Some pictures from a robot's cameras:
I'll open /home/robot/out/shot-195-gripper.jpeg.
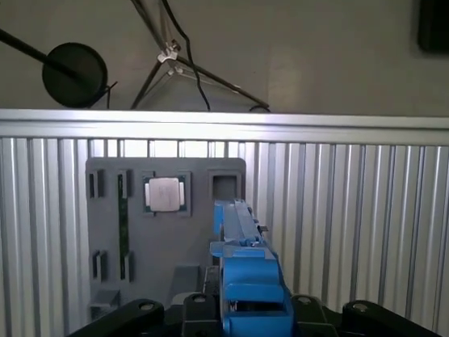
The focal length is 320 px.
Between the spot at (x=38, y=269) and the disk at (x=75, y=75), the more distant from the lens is the disk at (x=75, y=75).
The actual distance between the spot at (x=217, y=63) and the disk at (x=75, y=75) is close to 51.1 cm.
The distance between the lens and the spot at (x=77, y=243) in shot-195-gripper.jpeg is 40.9 cm.
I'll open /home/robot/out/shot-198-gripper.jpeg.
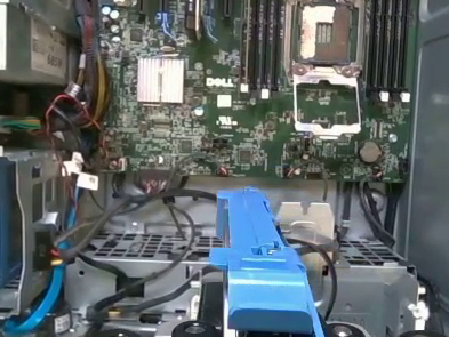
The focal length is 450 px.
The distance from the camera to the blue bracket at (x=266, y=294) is 10.8 cm.
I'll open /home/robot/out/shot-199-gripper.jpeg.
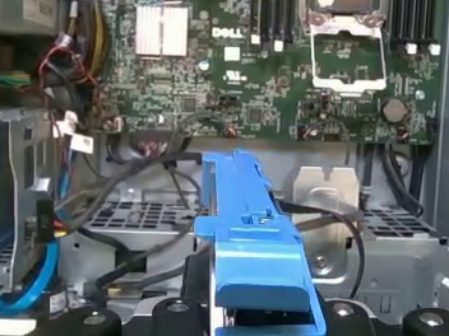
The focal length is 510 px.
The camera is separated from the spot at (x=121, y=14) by 43.1 cm.
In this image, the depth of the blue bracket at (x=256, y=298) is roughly 10.7 cm.
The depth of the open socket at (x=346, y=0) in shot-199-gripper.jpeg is 43.7 cm.
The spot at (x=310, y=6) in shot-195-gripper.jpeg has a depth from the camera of 121.0 cm.
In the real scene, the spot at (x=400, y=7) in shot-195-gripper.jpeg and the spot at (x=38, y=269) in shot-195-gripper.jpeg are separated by 142.4 cm, point to point.
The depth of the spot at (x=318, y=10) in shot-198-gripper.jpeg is 44.0 cm.
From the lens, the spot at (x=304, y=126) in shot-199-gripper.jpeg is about 45.7 cm away.
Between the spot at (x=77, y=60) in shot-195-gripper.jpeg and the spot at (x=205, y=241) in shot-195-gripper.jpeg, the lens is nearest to the spot at (x=205, y=241) in shot-195-gripper.jpeg.
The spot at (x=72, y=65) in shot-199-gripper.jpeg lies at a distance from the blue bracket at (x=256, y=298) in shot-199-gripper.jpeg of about 32.5 cm.
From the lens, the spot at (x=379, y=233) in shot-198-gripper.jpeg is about 48.2 cm away.
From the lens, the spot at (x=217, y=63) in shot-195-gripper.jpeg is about 118.5 cm away.
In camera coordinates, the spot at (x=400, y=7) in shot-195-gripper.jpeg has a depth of 122.8 cm.
